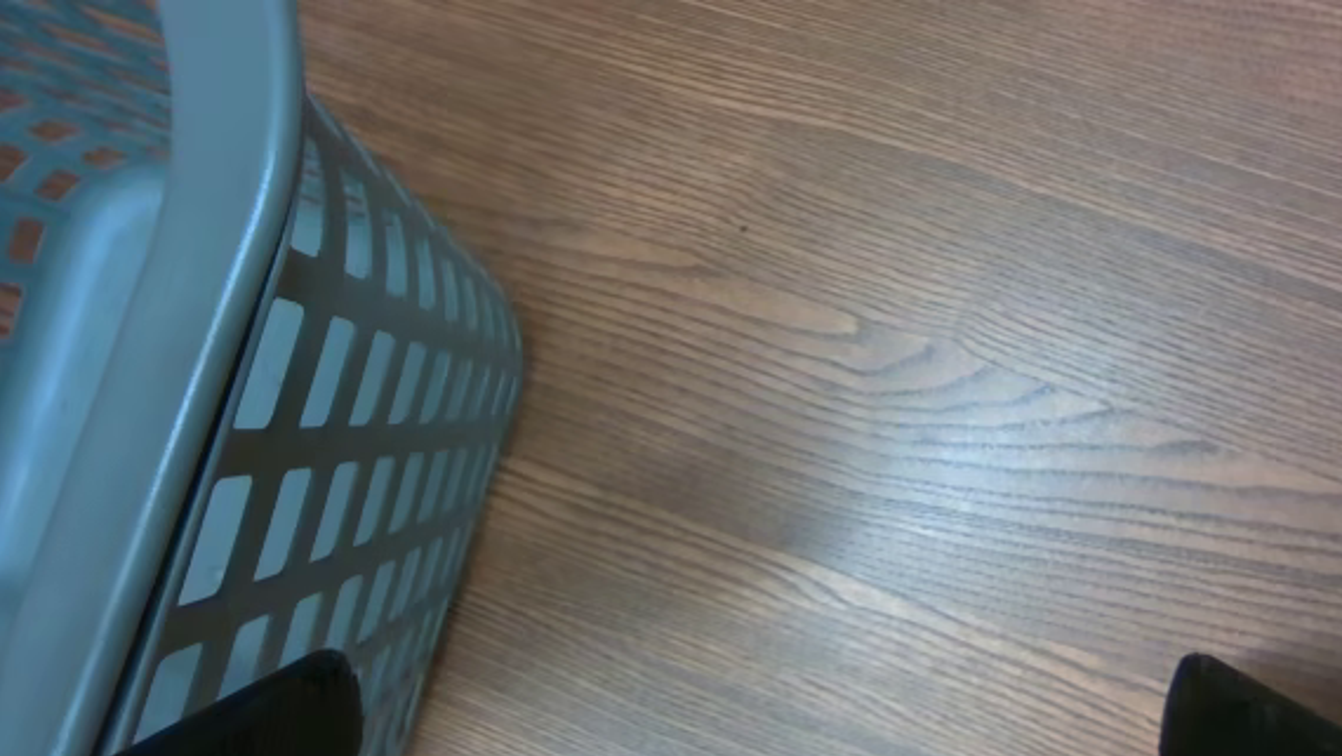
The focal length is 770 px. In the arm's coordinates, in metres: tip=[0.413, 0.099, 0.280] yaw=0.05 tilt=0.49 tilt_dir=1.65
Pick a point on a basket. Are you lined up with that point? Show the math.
Basket: pixel (170, 575)
Spot straight below the gripper: (759, 515)
Gap right in the image ≈ -0.108 m
Gap up in the image ≈ 0.006 m (measured parallel to the ground, though from here the point appears below the landing spot)
Image right, in the arm's axes = (cos(yaw), sin(yaw)) = (cos(0.05), sin(0.05)) = (0.999, 0.050)
Image up, in the arm's axes = (-sin(yaw), cos(yaw)) = (-0.050, 0.999)
Move = gap right × image right + gap up × image up = -0.108 × (0.999, 0.050) + 0.006 × (-0.050, 0.999) = (-0.108, 0.001) m
Target = tip + move = (0.413, 0.099) + (-0.108, 0.001) = (0.305, 0.100) m
Length of the move = √((-0.108)² + 0.001²) = 0.108 m
Lined up (within 0.02 m)? 0.108 ≥ 0.02, so no
